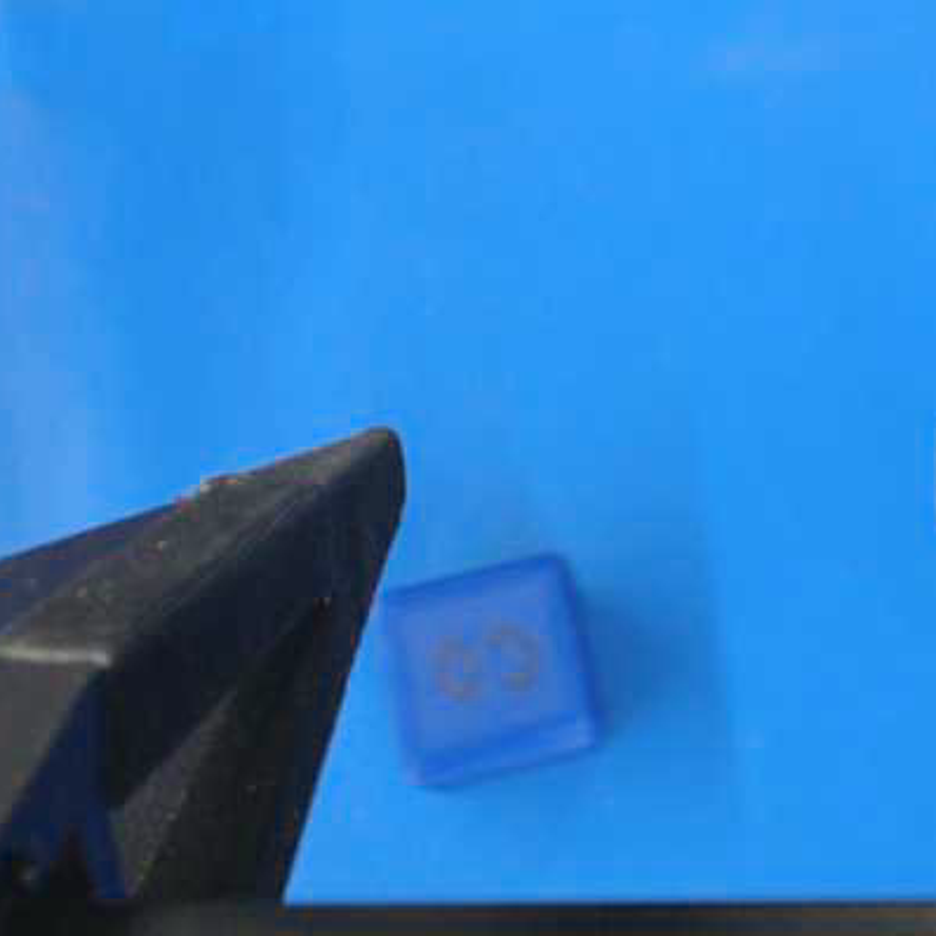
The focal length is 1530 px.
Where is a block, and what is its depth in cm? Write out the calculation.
Position in the image: (492, 664)
Edge pixels: (467, 573), (513, 770)
Size in pixels = √((513 − 467)² + (770 − 573)²) = 202 px
Real size ≈ 4.0 cm
Distance = focal length × real size ÷ size in pixels = 1530 × 4.0 ÷ 202 = 30.3 cm
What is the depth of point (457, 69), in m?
0.379
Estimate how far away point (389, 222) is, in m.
0.368
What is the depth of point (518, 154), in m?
0.375
